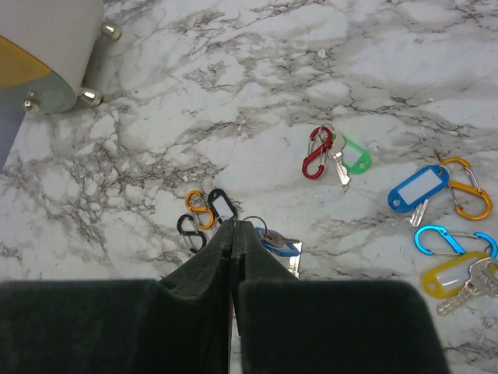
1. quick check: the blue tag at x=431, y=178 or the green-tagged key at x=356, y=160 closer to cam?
blue tag
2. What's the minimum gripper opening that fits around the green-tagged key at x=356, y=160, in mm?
28
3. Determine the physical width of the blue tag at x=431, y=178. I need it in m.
0.020
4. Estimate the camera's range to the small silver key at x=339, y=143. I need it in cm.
28.4
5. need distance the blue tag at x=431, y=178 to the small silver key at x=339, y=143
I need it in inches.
3.2
